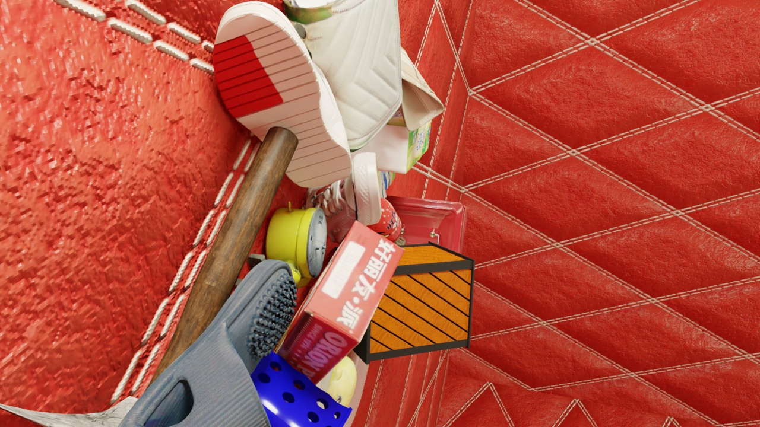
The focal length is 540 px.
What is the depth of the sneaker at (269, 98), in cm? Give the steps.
Opposite edges: (229, 8), (336, 181)
Real size parallel to the image plane: about 20.6 cm
Apparent size = sqrt((336 - 229)^2 + (181 - 8)^2) = 203 px
Distance = focal length * real size / apparent size = 540 * 20.6 / 203 = 54.8 cm
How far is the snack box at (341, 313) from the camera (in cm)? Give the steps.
Opposite edges: (384, 237), (300, 372)
Real size parallel to the image plane: about 17.3 cm
Apparent size = sqrt((384 - 300)^2 + (372 - 237)^2) = 159 px
Distance = focal length * real size / apparent size = 540 * 17.3 / 159 = 58.8 cm
